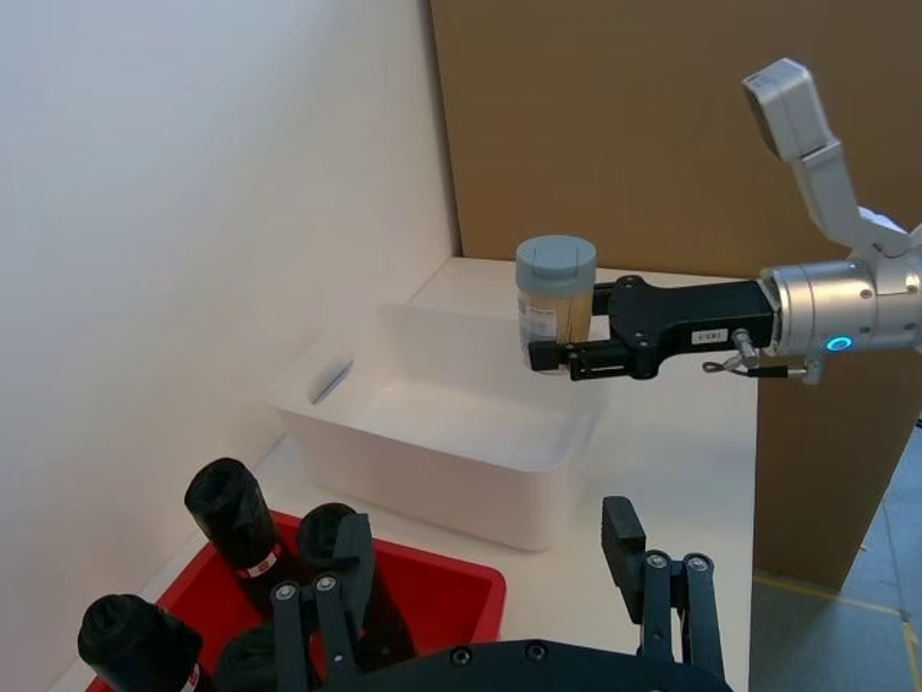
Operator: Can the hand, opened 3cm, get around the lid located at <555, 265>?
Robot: nope
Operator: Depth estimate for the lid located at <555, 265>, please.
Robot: Estimated at 13.7in.
